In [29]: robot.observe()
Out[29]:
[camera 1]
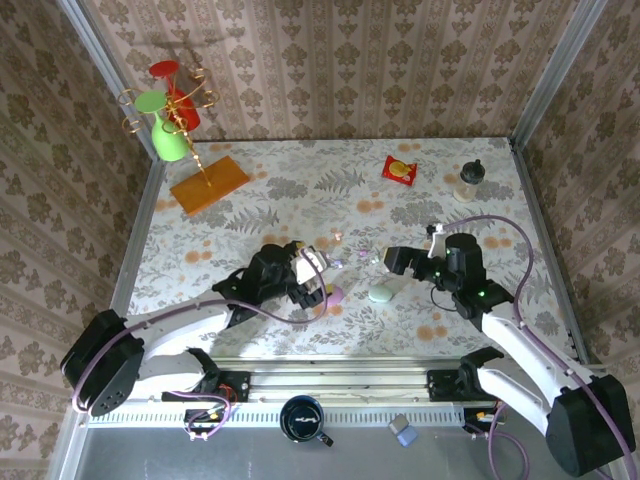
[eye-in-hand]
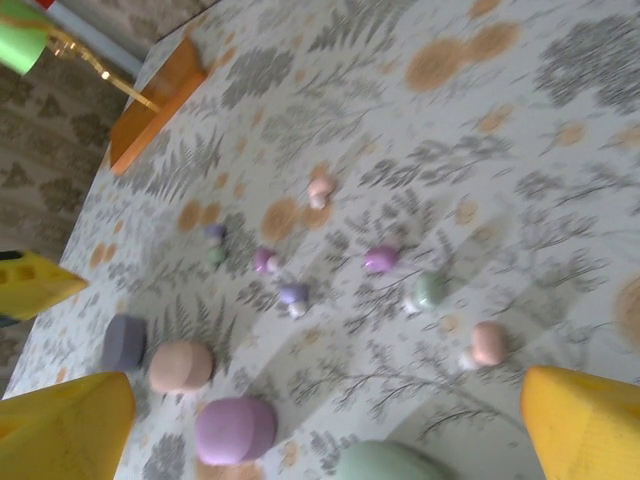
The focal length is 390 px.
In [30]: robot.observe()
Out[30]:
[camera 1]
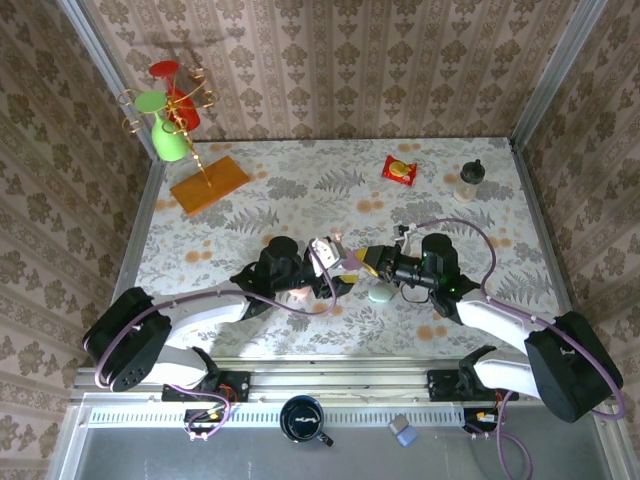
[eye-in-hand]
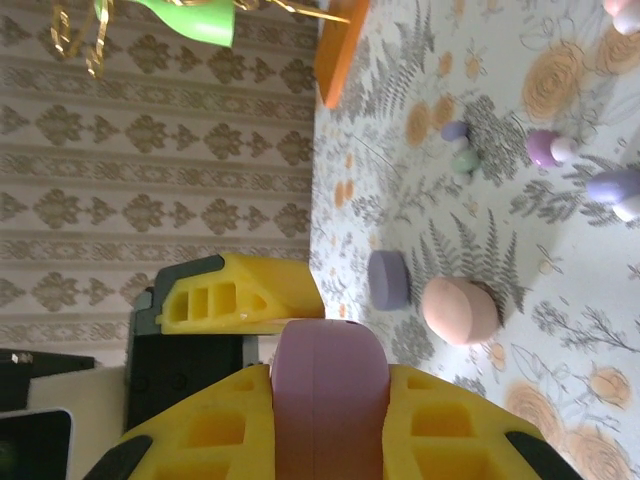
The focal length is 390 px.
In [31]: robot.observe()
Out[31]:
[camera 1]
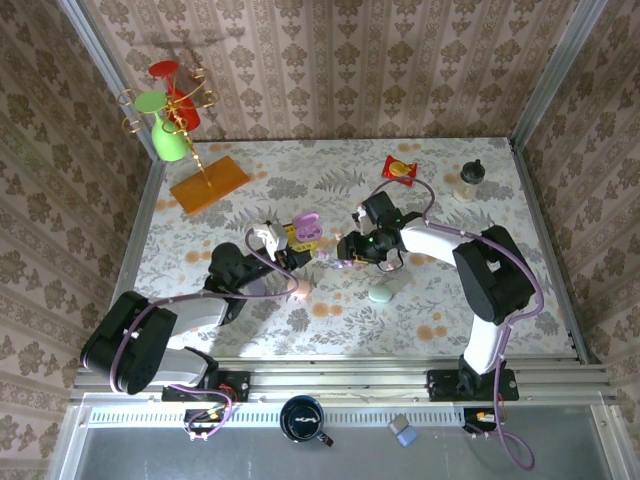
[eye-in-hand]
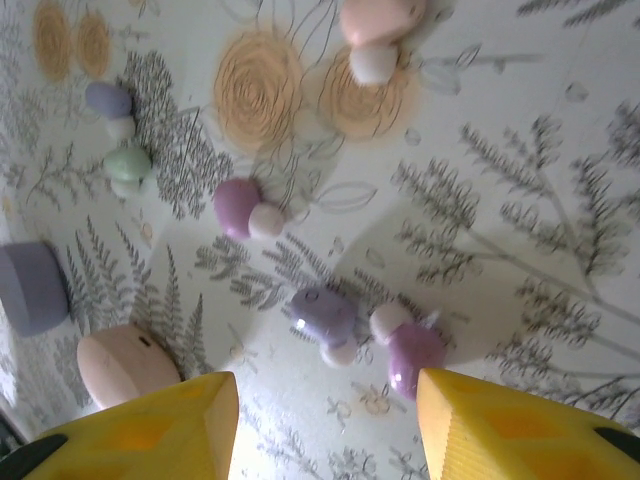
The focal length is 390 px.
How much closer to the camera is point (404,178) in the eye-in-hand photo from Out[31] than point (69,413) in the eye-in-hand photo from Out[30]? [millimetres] 25
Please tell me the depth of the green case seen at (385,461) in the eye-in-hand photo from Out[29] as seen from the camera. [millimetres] 188
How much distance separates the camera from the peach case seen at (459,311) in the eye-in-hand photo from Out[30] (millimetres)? 252
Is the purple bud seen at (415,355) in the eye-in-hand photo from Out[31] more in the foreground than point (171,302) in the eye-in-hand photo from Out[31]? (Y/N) Y
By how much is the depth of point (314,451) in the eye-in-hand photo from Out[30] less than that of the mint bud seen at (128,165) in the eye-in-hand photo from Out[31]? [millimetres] 93
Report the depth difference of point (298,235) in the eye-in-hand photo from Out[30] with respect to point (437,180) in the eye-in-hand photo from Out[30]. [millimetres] 456
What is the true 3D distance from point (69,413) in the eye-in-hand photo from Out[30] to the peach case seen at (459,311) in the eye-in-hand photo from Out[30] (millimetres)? 213
